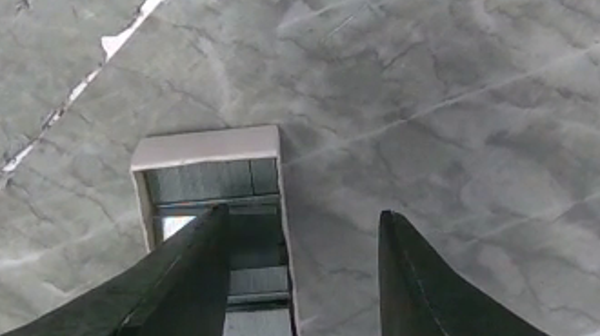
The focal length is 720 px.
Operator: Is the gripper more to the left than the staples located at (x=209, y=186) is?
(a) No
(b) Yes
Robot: a
